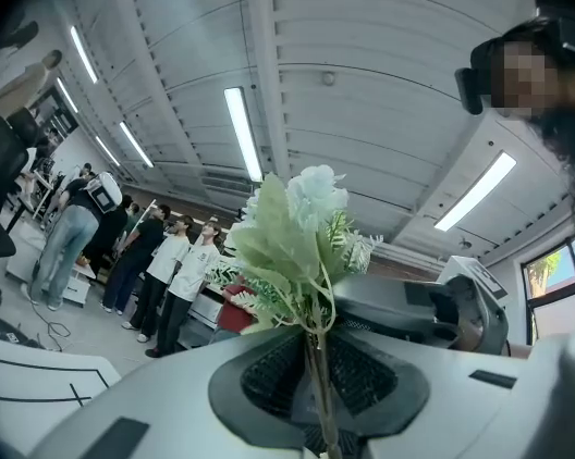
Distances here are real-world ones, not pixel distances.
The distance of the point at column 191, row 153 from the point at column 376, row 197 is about 11.0 feet.
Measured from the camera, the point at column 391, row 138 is 4.5 feet away.
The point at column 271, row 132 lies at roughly 5.8 feet from the camera.
